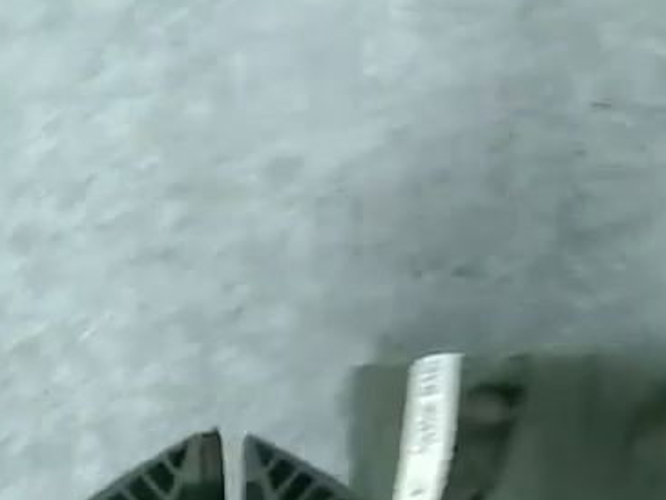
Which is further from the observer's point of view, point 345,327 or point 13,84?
point 13,84

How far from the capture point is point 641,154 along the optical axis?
0.864 ft

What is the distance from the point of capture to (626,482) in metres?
0.230

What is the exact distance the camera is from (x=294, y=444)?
0.242m

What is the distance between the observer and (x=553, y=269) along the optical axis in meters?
0.254

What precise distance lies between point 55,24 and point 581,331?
0.651 ft

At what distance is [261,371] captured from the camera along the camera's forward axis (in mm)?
248

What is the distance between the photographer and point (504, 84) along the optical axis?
0.889ft

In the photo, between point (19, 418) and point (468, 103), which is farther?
point (468, 103)

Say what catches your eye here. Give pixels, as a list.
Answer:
- collar label (426, 433)

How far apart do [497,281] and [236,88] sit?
10.5 centimetres

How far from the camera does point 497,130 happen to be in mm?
267

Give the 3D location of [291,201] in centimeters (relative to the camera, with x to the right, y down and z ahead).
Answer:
(-1.3, -1.5, 26.2)

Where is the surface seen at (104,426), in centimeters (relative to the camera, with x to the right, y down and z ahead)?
(-7.0, 5.4, 24.4)

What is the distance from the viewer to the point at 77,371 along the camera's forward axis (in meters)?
0.249

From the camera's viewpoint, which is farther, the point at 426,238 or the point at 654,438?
the point at 426,238

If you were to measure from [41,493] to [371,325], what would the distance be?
11.3cm

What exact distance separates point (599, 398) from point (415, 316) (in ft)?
0.186
